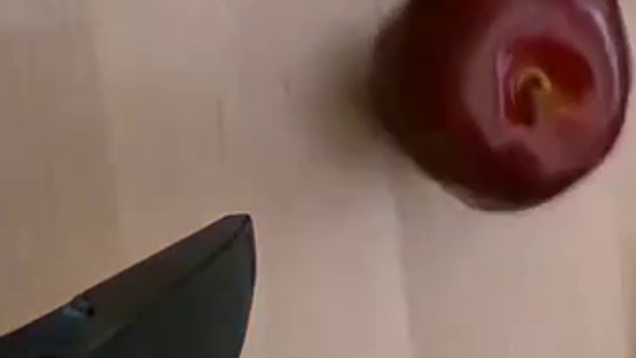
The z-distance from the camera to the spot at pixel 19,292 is 8.8 inches.
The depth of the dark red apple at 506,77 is 6.4 inches.
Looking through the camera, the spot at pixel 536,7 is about 6.4 inches away.
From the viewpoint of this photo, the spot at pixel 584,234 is 10.0 inches away.
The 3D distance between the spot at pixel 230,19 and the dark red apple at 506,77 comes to 4.1 inches.
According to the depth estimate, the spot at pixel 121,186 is 8.9 inches from the camera.
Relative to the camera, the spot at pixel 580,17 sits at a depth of 6.5 inches.
